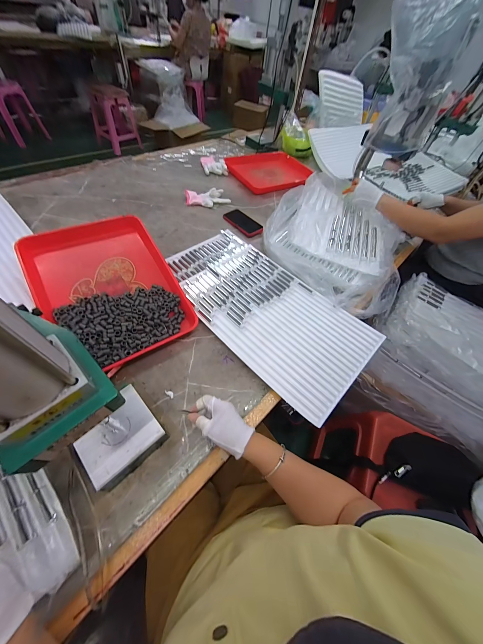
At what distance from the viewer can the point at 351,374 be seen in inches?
21.06

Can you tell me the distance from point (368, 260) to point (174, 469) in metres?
0.80

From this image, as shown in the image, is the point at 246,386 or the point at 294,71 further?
the point at 294,71

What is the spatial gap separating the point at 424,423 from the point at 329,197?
0.90 metres

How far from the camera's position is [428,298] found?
2.552 feet

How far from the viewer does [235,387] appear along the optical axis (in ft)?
1.70

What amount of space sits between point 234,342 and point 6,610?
0.46m

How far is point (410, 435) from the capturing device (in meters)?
0.68

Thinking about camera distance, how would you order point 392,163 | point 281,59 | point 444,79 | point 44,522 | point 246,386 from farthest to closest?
point 281,59
point 392,163
point 444,79
point 246,386
point 44,522

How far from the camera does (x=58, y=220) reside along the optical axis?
77.7 cm

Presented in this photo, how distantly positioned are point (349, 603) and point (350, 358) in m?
0.46

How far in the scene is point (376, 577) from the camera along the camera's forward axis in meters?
0.17

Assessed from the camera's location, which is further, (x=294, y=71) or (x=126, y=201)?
(x=294, y=71)

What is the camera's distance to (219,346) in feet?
1.88

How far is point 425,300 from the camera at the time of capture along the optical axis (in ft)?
2.54

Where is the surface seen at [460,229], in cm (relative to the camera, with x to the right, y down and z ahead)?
(77.6, -32.8, 80.8)

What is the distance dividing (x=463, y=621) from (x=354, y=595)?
0.07 m

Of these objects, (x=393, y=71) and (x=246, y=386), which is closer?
(x=246, y=386)

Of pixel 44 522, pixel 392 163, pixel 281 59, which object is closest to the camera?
pixel 44 522

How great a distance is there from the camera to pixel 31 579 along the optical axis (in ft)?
0.99

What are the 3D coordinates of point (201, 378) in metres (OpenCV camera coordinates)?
(-0.092, 0.129, 0.521)

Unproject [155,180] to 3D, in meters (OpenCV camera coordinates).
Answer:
(-0.382, -0.625, 1.007)

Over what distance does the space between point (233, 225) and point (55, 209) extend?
63.3 cm
